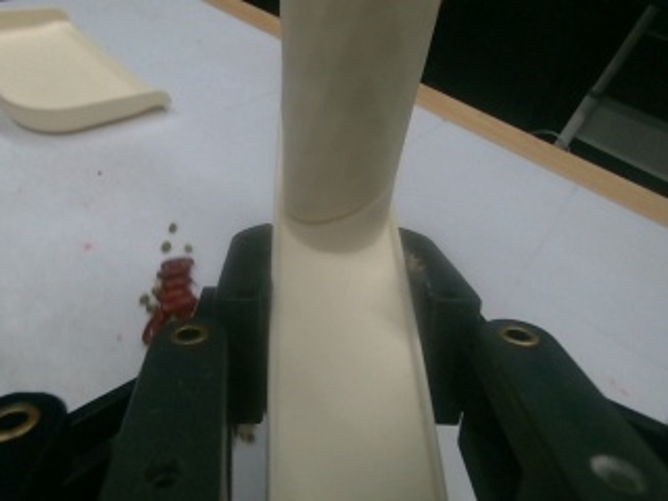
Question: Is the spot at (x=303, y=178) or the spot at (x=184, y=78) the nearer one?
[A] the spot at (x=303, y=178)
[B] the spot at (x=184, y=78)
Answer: A

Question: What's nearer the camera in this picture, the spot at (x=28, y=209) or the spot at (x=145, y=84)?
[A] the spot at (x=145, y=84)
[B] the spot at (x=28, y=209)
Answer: B

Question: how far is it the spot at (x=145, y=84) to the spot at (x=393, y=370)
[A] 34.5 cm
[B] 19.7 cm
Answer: A

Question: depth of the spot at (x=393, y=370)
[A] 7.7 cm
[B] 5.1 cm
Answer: A

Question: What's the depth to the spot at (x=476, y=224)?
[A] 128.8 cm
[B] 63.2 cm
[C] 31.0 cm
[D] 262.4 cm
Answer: C

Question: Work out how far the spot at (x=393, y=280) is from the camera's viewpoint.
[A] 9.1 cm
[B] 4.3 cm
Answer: A

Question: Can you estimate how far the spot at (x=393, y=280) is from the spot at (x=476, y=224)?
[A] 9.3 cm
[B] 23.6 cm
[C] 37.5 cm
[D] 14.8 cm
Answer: B

